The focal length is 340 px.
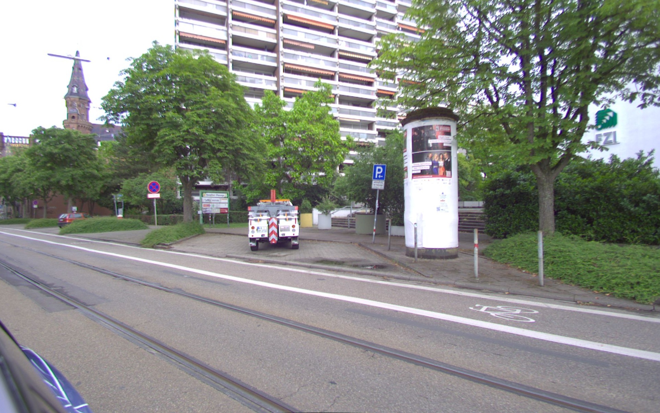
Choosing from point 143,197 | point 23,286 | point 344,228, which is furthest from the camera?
point 143,197

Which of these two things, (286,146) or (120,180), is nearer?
(286,146)

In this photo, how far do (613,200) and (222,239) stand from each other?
54.2ft

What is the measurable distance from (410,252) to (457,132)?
362 centimetres

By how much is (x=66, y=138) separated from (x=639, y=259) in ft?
147

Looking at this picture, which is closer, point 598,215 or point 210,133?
point 598,215

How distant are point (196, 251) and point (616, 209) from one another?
14613 millimetres

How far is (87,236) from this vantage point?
22195 mm

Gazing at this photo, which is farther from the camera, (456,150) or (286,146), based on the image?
(286,146)

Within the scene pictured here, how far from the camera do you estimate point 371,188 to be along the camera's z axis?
1625 centimetres

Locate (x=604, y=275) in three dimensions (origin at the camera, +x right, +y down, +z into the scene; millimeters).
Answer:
(5117, 1240, 6282)

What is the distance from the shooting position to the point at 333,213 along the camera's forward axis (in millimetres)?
25381

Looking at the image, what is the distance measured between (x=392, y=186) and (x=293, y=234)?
218 inches

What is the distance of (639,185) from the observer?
10833 mm

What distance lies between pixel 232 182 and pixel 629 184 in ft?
90.3

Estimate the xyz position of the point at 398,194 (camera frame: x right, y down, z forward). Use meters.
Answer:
(3.36, -0.49, 15.57)

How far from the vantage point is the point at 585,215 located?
38.9 ft

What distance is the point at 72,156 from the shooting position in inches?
1398

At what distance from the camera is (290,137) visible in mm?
28235

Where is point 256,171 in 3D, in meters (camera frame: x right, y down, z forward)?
(-4.42, -2.11, 22.34)

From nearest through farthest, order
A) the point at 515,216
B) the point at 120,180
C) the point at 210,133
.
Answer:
the point at 515,216 < the point at 210,133 < the point at 120,180

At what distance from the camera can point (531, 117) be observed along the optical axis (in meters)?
8.16

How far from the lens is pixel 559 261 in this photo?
7.39 m
